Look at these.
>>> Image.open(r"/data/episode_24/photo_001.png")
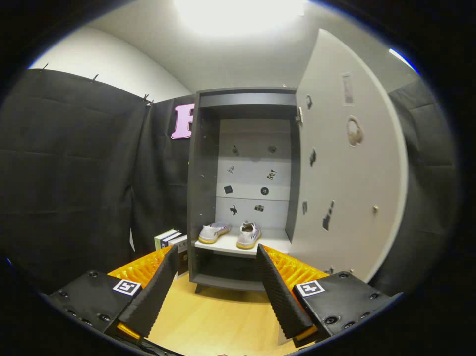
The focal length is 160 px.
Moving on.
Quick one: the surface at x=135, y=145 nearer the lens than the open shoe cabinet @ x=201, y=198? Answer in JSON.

{"value": false}

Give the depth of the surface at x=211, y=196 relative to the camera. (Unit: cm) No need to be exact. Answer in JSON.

{"value_cm": 71}

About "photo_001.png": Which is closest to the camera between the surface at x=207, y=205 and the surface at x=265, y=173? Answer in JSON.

{"value": "surface at x=207, y=205"}

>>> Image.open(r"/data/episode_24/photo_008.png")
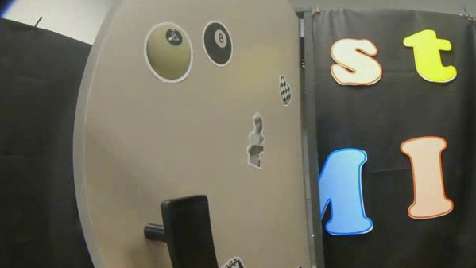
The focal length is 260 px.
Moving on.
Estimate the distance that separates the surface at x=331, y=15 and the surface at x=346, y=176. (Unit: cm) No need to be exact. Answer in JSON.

{"value_cm": 77}

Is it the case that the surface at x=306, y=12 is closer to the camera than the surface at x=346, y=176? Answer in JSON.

{"value": true}

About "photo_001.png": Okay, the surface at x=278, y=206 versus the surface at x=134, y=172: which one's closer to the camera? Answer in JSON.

{"value": "surface at x=278, y=206"}

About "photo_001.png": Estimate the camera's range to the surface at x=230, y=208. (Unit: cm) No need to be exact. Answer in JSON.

{"value_cm": 77}

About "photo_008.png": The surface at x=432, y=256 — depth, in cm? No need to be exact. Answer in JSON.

{"value_cm": 58}

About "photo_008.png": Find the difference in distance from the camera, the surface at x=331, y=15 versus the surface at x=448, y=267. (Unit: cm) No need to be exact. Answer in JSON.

{"value_cm": 42}

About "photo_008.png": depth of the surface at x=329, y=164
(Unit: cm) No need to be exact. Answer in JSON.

{"value_cm": 78}

